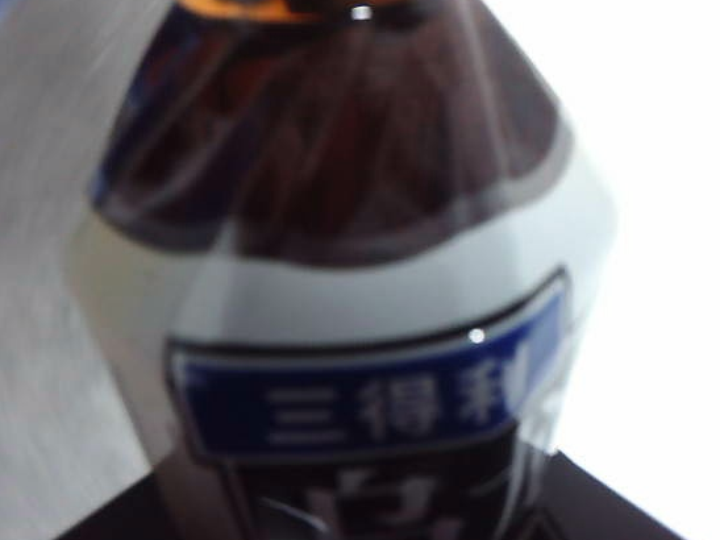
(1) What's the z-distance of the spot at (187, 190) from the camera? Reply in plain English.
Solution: The spot at (187, 190) sits 0.263 m from the camera.
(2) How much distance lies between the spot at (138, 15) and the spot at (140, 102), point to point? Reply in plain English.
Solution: The straight-line distance between the spot at (138, 15) and the spot at (140, 102) is 0.039 m.
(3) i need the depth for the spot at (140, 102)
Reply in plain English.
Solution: The estimated depth of the spot at (140, 102) from the camera is 0.273 m.
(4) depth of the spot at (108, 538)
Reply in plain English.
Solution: Relative to the camera, the spot at (108, 538) sits at a depth of 0.071 m.
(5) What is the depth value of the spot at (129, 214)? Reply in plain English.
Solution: From the lens, the spot at (129, 214) is about 0.268 m away.
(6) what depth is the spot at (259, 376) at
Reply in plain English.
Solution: The camera is separated from the spot at (259, 376) by 0.085 m.
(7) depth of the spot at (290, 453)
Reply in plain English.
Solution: The distance from the camera to the spot at (290, 453) is 0.076 m.
